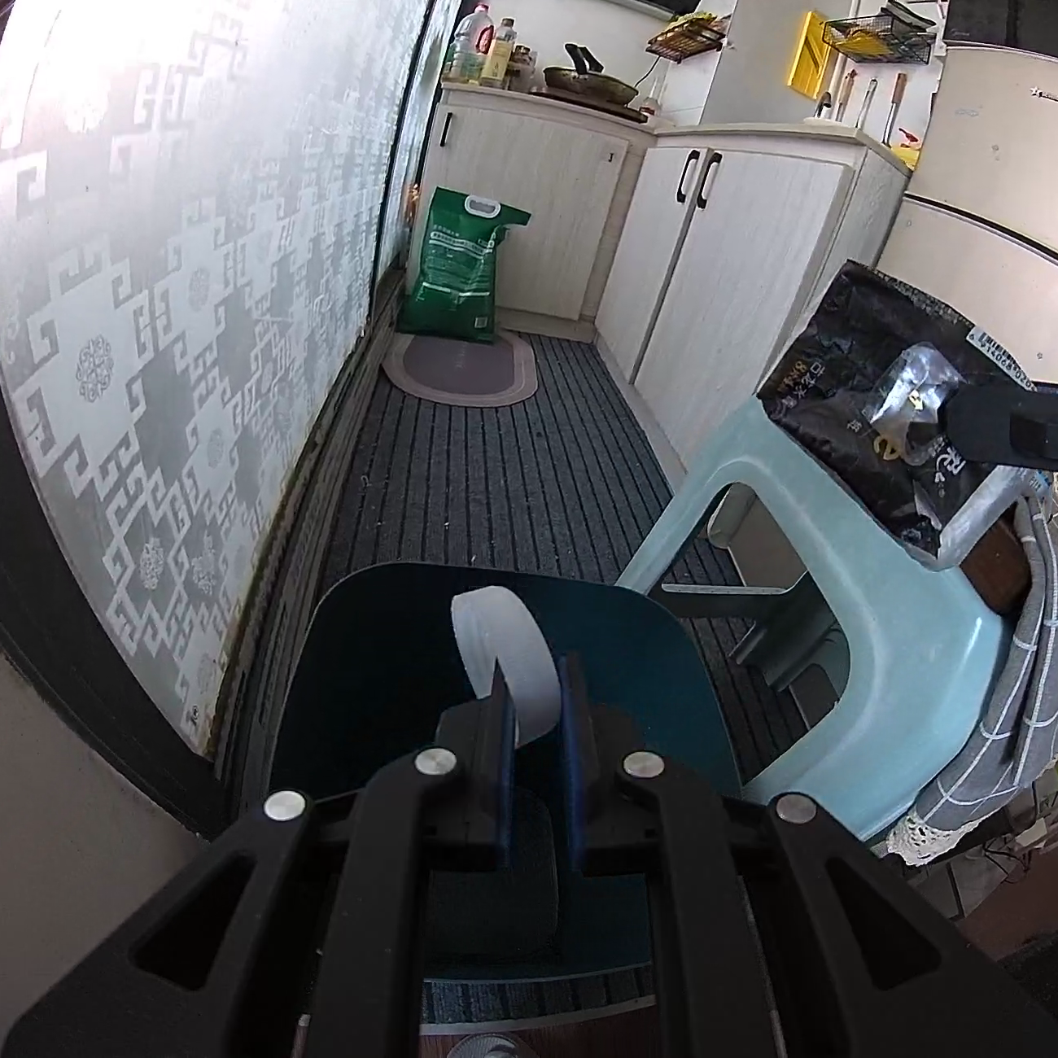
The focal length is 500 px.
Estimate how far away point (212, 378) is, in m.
0.27
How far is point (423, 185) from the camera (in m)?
1.07
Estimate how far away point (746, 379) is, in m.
0.69
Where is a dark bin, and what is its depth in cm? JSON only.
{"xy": [395, 651], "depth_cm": 31.1}
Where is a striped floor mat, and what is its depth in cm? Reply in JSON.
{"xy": [508, 455], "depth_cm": 90.5}
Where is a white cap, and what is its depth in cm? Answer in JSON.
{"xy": [505, 651], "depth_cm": 10.7}
